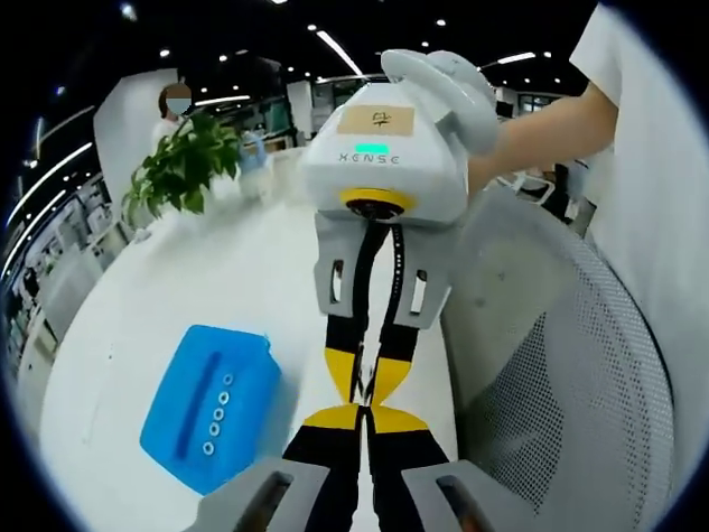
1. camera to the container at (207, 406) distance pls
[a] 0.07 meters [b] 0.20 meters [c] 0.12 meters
b
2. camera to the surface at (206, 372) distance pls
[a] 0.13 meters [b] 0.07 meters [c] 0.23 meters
c
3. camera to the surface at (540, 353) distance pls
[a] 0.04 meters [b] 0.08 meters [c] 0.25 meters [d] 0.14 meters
d
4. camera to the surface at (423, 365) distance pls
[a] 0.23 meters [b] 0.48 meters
a
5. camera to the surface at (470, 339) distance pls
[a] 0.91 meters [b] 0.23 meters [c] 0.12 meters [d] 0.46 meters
b
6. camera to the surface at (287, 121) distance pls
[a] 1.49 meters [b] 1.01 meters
a
